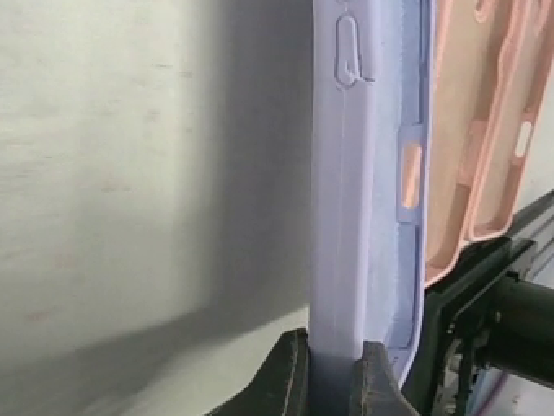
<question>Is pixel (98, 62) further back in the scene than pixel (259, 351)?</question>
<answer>No.</answer>
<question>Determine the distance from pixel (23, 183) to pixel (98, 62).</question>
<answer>Approximately 0.024 m.</answer>
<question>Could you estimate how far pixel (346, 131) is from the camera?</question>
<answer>Approximately 0.118 m.</answer>
